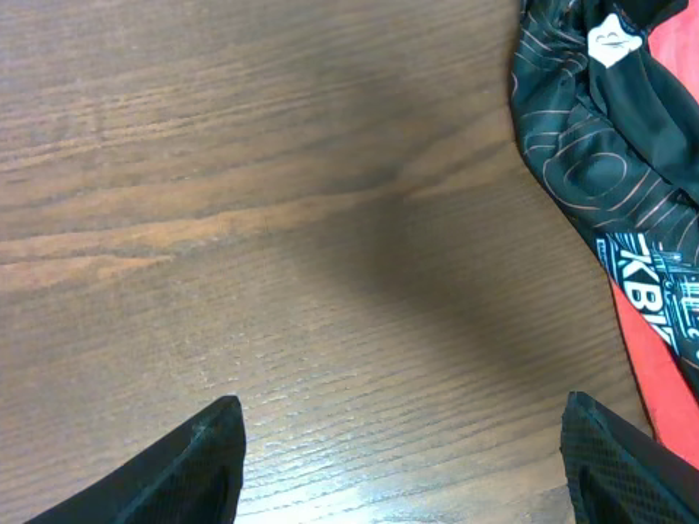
- Test item: indicate whether the black garment at x=676, y=217 is located left or right of the gripper.
= right
- Project the fingertip-to-black garment at x=676, y=217 vector onto the approach axis: how long is it? [m] Roughly is fine. Leave out the unit.
= 0.18
